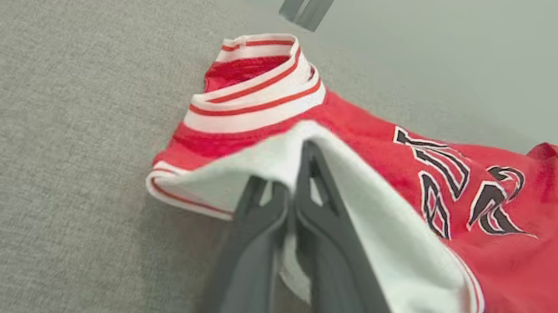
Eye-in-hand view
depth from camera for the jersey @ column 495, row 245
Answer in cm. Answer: 28.0 centimetres
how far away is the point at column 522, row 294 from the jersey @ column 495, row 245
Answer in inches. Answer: 1.4 inches
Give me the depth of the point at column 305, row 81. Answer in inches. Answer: 9.8 inches
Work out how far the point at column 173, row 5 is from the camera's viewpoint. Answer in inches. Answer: 13.1 inches
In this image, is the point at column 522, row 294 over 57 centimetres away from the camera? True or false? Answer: False
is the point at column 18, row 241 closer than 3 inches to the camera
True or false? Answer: False
